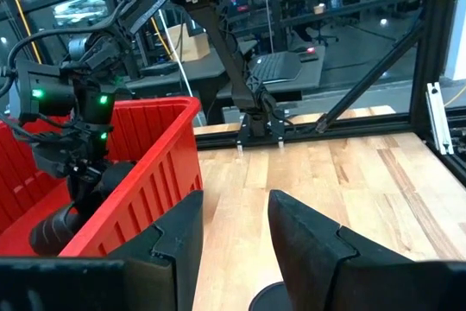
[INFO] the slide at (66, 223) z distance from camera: 45.0 centimetres
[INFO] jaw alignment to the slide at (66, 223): left 23.8 centimetres, then down 19.7 centimetres
